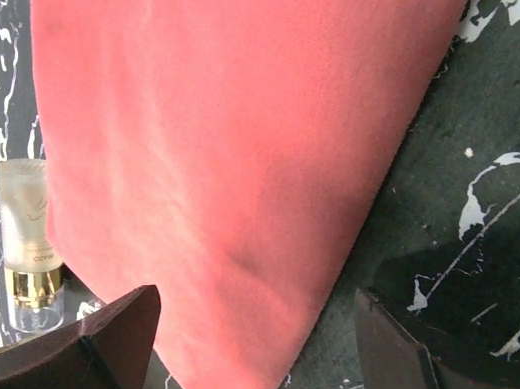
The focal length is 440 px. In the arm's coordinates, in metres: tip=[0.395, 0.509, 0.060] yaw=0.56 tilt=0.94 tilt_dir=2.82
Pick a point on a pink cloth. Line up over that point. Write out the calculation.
Pink cloth: at (229, 107)
Where the gripper would land: (283, 285)
Error right in the picture ≈ -0.018 m
Error up in the picture ≈ 0.065 m
Picture right, in the arm's axes = (cos(yaw), sin(yaw)) = (cos(0.56), sin(0.56)) = (0.847, 0.531)
Picture up, in the arm's axes = (-sin(yaw), cos(yaw)) = (-0.531, 0.847)
Move = error right * picture right + error up * picture up = -0.018 * (0.847, 0.531) + 0.065 * (-0.531, 0.847) = (-0.050, 0.045) m
New position = tip + move = (0.395, 0.509) + (-0.050, 0.045) = (0.345, 0.554) m
Distance to move = sqrt((-0.050)^2 + 0.045^2) = 0.067 m
Already lined up (within 0.02 m)? 0.067 >= 0.02, so no
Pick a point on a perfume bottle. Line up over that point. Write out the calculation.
Perfume bottle: at (32, 259)
Where the gripper would land: (283, 285)
Error right in the picture ≈ -0.198 m
Error up in the picture ≈ -0.018 m (measured parallel to the ground, though from here the point appears above the landing spot)
Picture right, in the arm's axes = (cos(yaw), sin(yaw)) = (cos(0.56), sin(0.56)) = (0.847, 0.531)
Picture up, in the arm's axes = (-sin(yaw), cos(yaw)) = (-0.531, 0.847)
Move = error right * picture right + error up * picture up = -0.198 * (0.847, 0.531) + (-0.018) * (-0.531, 0.847) = (-0.158, -0.120) m
New position = tip + move = (0.395, 0.509) + (-0.158, -0.120) = (0.237, 0.389) m
Distance to move = sqrt((-0.158)^2 + (-0.120)^2) = 0.198 m
Already lined up (within 0.02 m)? 0.198 >= 0.02, so no
